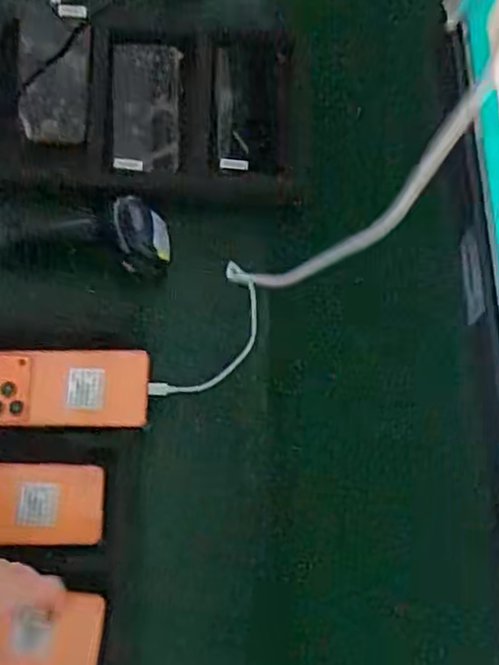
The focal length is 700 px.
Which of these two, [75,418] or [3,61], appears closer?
[75,418]

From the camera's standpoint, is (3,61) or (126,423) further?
(3,61)

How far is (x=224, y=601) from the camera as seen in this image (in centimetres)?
66.4

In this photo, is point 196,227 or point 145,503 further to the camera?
point 196,227

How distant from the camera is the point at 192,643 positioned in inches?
25.46

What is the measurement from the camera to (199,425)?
27.04 inches

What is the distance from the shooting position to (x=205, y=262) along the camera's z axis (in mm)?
746

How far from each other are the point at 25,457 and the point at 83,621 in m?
0.167

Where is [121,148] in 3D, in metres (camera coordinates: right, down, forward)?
(-0.143, -0.205, 0.806)

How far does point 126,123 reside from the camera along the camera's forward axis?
2.630ft

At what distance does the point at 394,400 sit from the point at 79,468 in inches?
12.18

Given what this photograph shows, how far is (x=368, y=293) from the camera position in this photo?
24.43 inches

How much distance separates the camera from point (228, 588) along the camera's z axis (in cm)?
66.8

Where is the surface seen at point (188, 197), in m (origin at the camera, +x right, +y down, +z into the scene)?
(-0.066, -0.145, 0.777)

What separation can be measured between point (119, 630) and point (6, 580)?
0.146 meters

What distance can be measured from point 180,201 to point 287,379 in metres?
0.242

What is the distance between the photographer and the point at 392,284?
606 millimetres

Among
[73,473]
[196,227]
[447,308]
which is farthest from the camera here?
[196,227]

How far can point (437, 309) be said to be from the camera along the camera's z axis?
608 mm

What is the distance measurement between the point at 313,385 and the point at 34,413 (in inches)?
10.74

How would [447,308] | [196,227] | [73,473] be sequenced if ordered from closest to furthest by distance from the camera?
[447,308] < [73,473] < [196,227]

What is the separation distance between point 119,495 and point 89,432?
68mm

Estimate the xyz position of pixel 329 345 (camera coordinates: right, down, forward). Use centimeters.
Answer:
(7.3, 1.3, 65.2)
